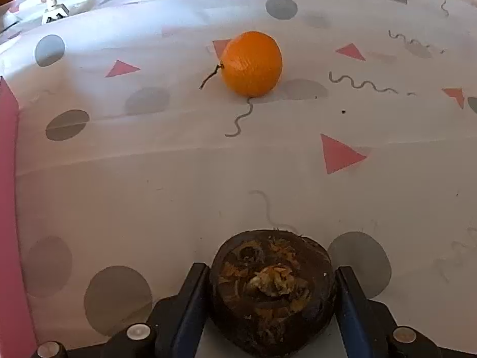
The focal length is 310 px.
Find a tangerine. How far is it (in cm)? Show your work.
Pixel: (252, 63)
Edges: (218, 64), (283, 64)
Span in the image = 283 - 218 = 65 px
Actual span: about 3.8 cm
Depth = focal length * actual span / span in the image = 310 * 3.8 / 65 = 18.1 cm
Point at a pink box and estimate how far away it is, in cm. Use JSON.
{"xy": [5, 224], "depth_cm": 10.6}
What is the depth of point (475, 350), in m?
0.102
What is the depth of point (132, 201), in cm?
13.8
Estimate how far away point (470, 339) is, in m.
0.106
